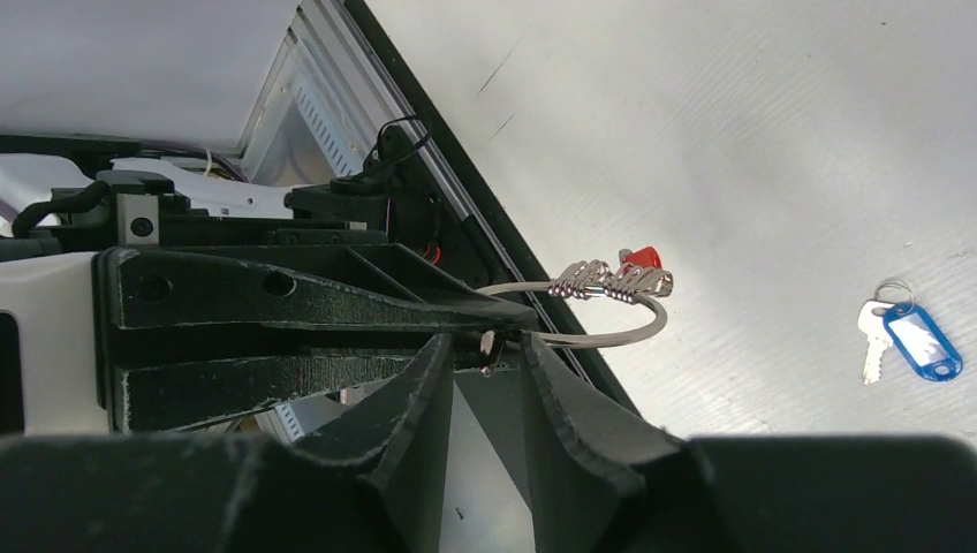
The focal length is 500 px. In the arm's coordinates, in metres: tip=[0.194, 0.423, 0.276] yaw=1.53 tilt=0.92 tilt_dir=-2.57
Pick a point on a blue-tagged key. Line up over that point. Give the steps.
Blue-tagged key: at (928, 350)
Going straight down, the gripper lands at: (601, 296)
Gap right in the image ≈ 0.126 m
Gap up in the image ≈ -0.047 m
Image right, in the arm's axes = (cos(yaw), sin(yaw)) = (cos(1.53), sin(1.53)) = (0.041, 0.999)
Image up, in the arm's axes = (-sin(yaw), cos(yaw)) = (-0.999, 0.041)
Move = gap right × image right + gap up × image up = 0.126 × (0.041, 0.999) + (-0.047) × (-0.999, 0.041) = (0.052, 0.124) m
Goal = tip + move = (0.194, 0.423) + (0.052, 0.124) = (0.246, 0.547) m
Distance to move = √(0.052² + 0.124²) = 0.134 m
Lined up to begin with (within 0.02 m)? 0.134 ≥ 0.02, so no
